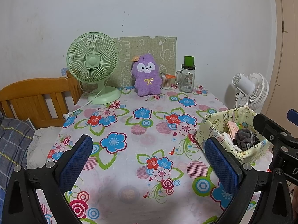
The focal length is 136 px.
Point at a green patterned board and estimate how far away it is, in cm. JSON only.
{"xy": [153, 49], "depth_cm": 71.2}
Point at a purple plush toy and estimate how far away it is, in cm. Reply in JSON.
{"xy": [146, 77], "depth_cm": 64.6}
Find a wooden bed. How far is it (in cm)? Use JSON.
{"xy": [32, 100], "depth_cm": 65.8}
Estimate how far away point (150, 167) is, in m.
0.307
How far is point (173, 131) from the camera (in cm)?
42.8
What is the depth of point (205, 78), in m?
0.838
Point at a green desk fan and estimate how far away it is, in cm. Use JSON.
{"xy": [93, 65], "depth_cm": 47.5}
